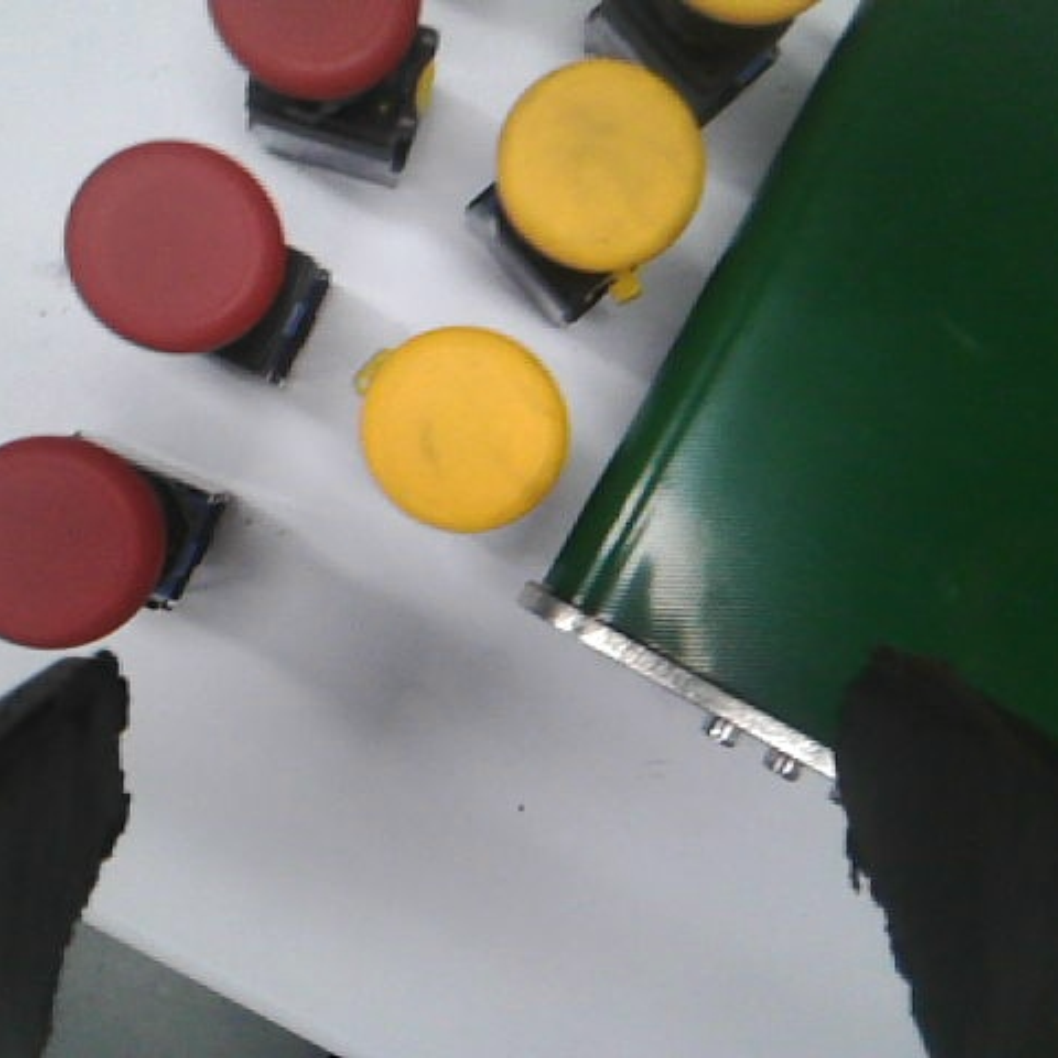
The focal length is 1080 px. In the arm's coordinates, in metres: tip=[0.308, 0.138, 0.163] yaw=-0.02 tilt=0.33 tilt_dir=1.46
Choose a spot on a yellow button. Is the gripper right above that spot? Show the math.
Yellow button: at (600, 142)
Spot straight below the gripper: (453, 599)
Offset right in the image ≈ 0.021 m
Offset up in the image ≈ 0.092 m
Image right, in the arm's axes = (cos(yaw), sin(yaw)) = (cos(-0.02), sin(-0.02)) = (1.000, -0.020)
Image up, in the arm's axes = (-sin(yaw), cos(yaw)) = (0.020, 1.000)
Move = offset right * image right + offset up * image up = 0.021 * (1.000, -0.020) + 0.092 * (0.020, 1.000) = (0.023, 0.092) m
New position = tip + move = (0.308, 0.138) + (0.023, 0.092) = (0.331, 0.230) m
Length of the move = sqrt(0.023^2 + 0.092^2) = 0.095 m
Lined up (within 0.02 m)? 0.095 >= 0.02, so no
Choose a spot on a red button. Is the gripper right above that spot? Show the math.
Red button: at (173, 241)
Spot straight below the gripper: (453, 599)
Offset right in the image ≈ -0.053 m
Offset up in the image ≈ 0.072 m
Image right, in the arm's axes = (cos(yaw), sin(yaw)) = (cos(-0.02), sin(-0.02)) = (1.000, -0.020)
Image up, in the arm's axes = (-sin(yaw), cos(yaw)) = (0.020, 1.000)
Move = offset right * image right + offset up * image up = -0.053 * (1.000, -0.020) + 0.072 * (0.020, 1.000) = (-0.052, 0.073) m
New position = tip + move = (0.308, 0.138) + (-0.052, 0.073) = (0.256, 0.211) m
Length of the move = sqrt((-0.052)^2 + 0.073^2) = 0.090 m
Lined up (within 0.02 m)? 0.090 >= 0.02, so no
